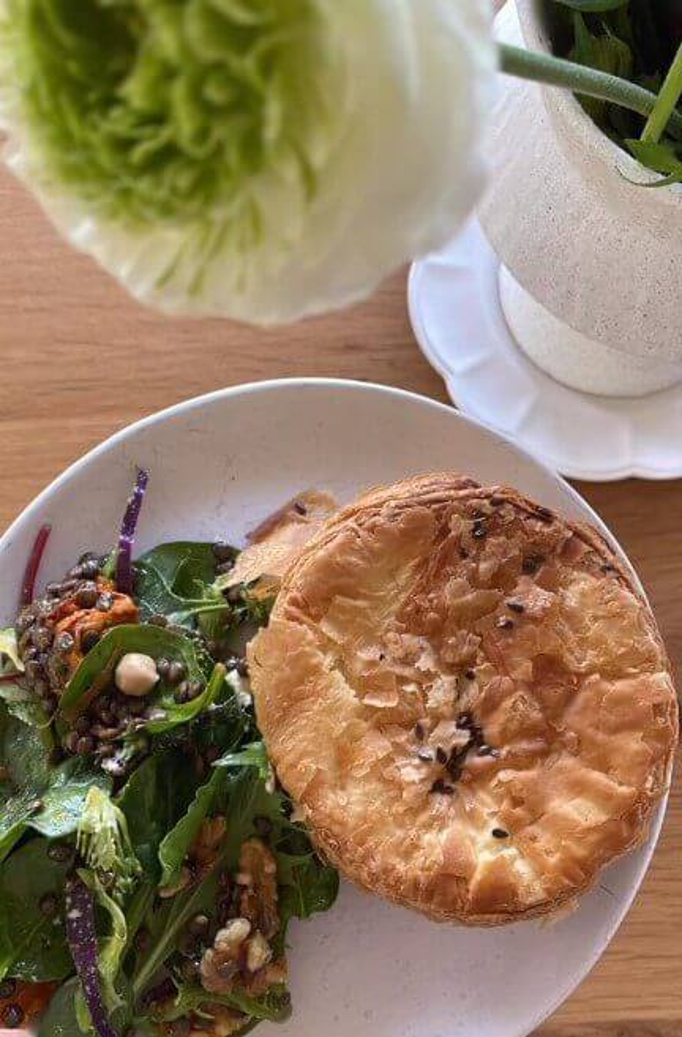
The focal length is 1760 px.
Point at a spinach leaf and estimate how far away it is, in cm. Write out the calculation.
Position in the image: (116, 651)
Edge pixels: (62, 696), (190, 638)
Apparent size = √((190 - 62)² + (696 - 638)²) = 141 px
Real size ≈ 4.3 cm
Depth = focal length × real size / apparent size = 1760 × 4.3 / 141 = 53.7 cm
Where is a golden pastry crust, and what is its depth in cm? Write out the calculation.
Position in the image: (464, 701)
Edge pixels: (360, 499), (572, 900)
Apparent size = √((572 - 360)² + (900 - 499)²) = 454 px
Real size ≈ 13.0 cm
Depth = focal length × real size / apparent size = 1760 × 13.0 / 454 = 50.4 cm
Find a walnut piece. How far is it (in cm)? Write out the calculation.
Position in the image: (259, 887)
Edge pixels: (253, 838), (267, 939)
Apparent size = √((267 - 253)² + (939 - 838)²) = 102 px
Real size ≈ 3.2 cm
Depth = focal length × real size / apparent size = 1760 × 3.2 / 102 = 55.2 cm
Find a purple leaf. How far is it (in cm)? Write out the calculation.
Position in the image: (130, 534)
Edge pixels: (120, 591), (141, 469)
Apparent size = √((141 - 120)² + (591 - 469)²) = 124 px
Real size ≈ 3.9 cm
Depth = focal length × real size / apparent size = 1760 × 3.9 / 124 = 55.4 cm
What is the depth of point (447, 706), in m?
0.504
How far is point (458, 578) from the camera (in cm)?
50.8
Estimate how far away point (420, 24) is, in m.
0.315
